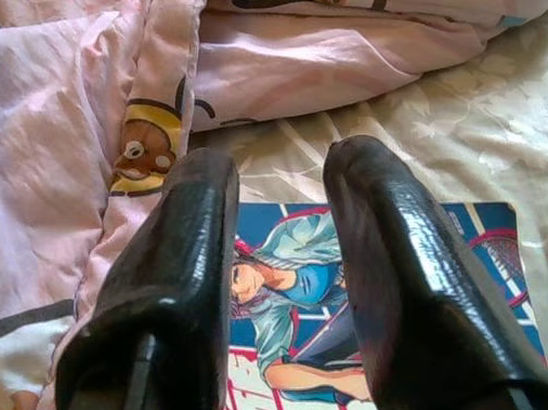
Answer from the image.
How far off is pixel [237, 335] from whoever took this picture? about 9.4 inches
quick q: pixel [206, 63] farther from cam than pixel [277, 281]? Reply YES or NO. YES
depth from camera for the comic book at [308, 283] about 10.1 inches
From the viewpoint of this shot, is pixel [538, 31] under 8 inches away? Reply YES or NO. NO
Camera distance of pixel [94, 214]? about 10.8 inches
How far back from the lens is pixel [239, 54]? about 12.4 inches
